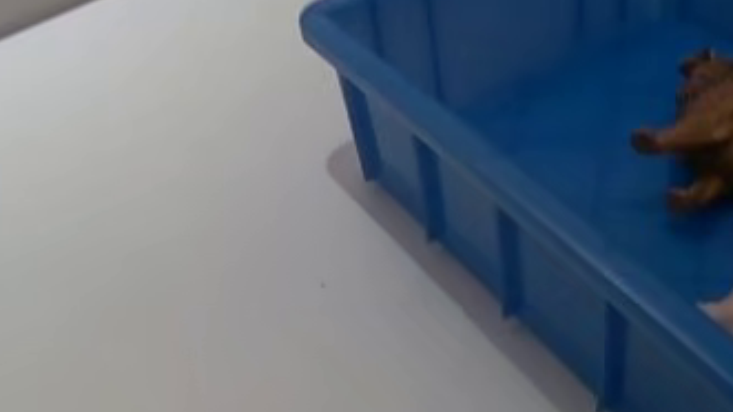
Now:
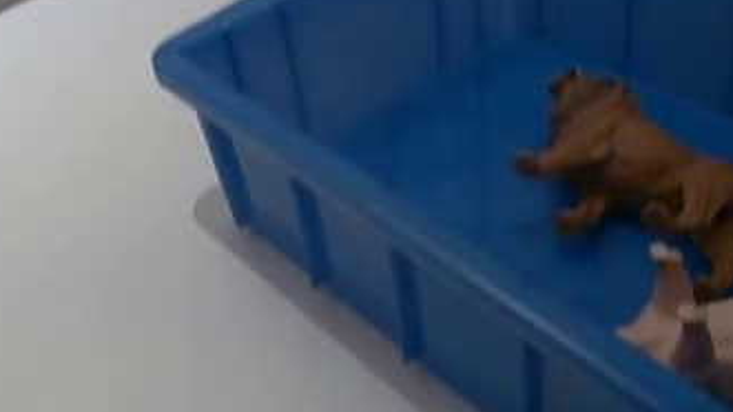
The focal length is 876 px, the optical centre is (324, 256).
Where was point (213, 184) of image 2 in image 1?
[348, 141]
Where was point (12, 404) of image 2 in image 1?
[152, 318]
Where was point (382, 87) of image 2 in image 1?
[516, 58]
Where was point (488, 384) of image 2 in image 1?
[577, 342]
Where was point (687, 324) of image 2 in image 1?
out of view
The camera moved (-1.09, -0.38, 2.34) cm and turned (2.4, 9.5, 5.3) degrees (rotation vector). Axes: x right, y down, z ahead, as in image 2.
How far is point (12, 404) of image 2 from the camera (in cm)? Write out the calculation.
In image 1: (152, 318)
Lens distortion: small
Without the rotation = (152, 318) rotated by (-2.4, -9.5, -5.3) degrees = (2, 382)
Parallax in y = 382 - 404 = -22 px
Pixels from centre = 382 - 256 = 126 px
Depth = (focal length · move down - pixels from centre · move ahead) / parallax = (876 · (-0.38) - 126 · 2.34) / (-22) = (-332.88 - 294.84) / (-22) = -627.72 / (-22) = 28.5 cm
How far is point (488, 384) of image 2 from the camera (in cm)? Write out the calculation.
In image 1: (577, 342)
Lens distortion: small
Without the rotation = (577, 342) rotated by (-2.4, -9.5, -5.3) degrees = (435, 359)
Parallax in x = 435 - 488 = -53 px
Pixels from centre = 435 - 324 = 111 px
Depth = (focal length · move right - pixels from centre · move ahead) / parallax = (876 · (-1.09) - 111 · 2.34) / (-53) = (-954.84 - 259.74) / (-53) = -1214.58 / (-53) = 22.9 cm
